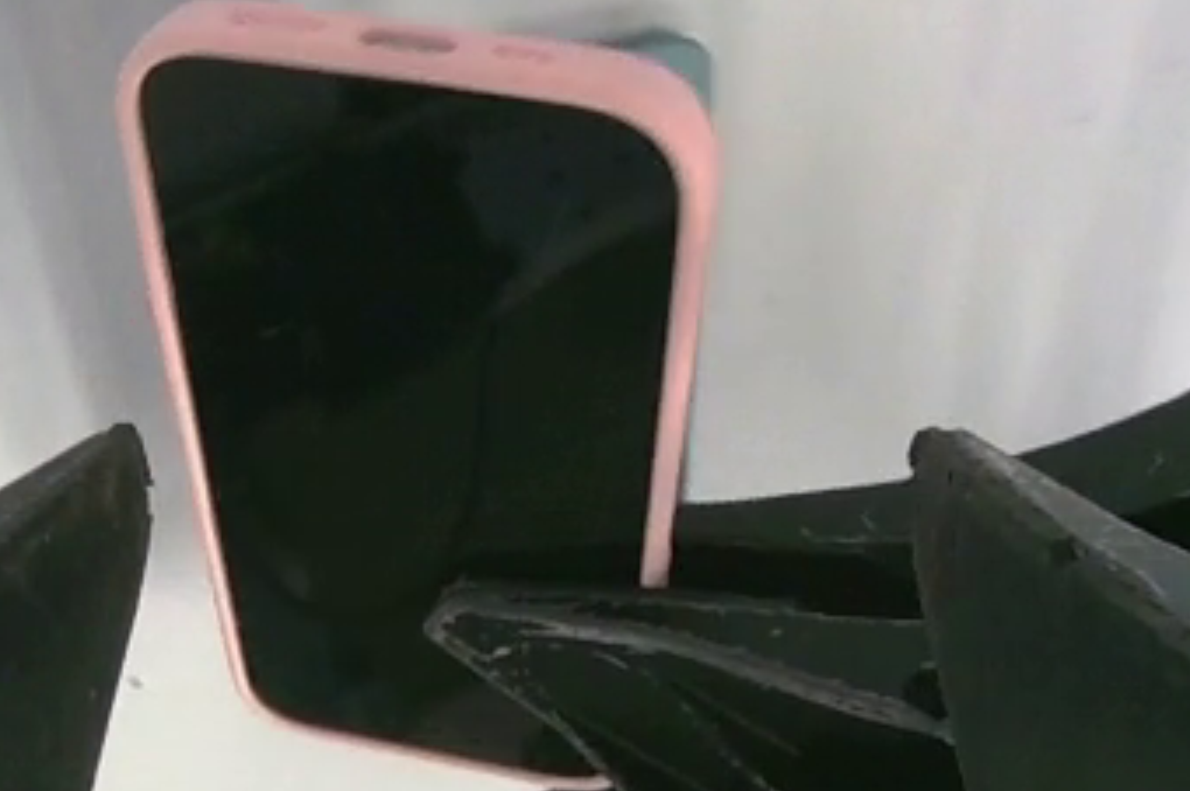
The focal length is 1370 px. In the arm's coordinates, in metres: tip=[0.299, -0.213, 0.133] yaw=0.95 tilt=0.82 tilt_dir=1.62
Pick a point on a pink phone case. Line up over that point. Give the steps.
Pink phone case: at (243, 29)
Spot straight below the gripper: (276, 314)
Offset right in the picture ~ -0.004 m
Offset up in the picture ~ 0.040 m
Picture right, in the arm's axes = (cos(yaw), sin(yaw)) = (cos(0.95), sin(0.95)) = (0.582, 0.813)
Picture up, in the arm's axes = (-sin(yaw), cos(yaw)) = (-0.813, 0.582)
Move = offset right * picture right + offset up * picture up = -0.004 * (0.582, 0.813) + 0.040 * (-0.813, 0.582) = (-0.035, 0.020) m
Goal = tip + move = (0.299, -0.213) + (-0.035, 0.020) = (0.264, -0.193) m
Length of the move = sqrt((-0.035)**2 + 0.020**2) = 0.040 m
Lined up to begin with (within 0.02 m)? 0.040 >= 0.02, so no
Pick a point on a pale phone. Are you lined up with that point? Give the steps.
Pale phone: at (425, 239)
Spot straight below the gripper: (276, 314)
Offset right in the picture ~ 0.012 m
Offset up in the picture ~ 0.012 m
Picture right, in the arm's axes = (cos(yaw), sin(yaw)) = (cos(0.95), sin(0.95)) = (0.582, 0.813)
Picture up, in the arm's axes = (-sin(yaw), cos(yaw)) = (-0.813, 0.582)
Move = offset right * picture right + offset up * picture up = 0.012 * (0.582, 0.813) + 0.012 * (-0.813, 0.582) = (-0.003, 0.017) m
Goal = tip + move = (0.299, -0.213) + (-0.003, 0.017) = (0.296, -0.196) m
Length of the move = sqrt((-0.003)**2 + 0.017**2) = 0.017 m
Lined up (within 0.02 m)? 0.017 < 0.02, so yes
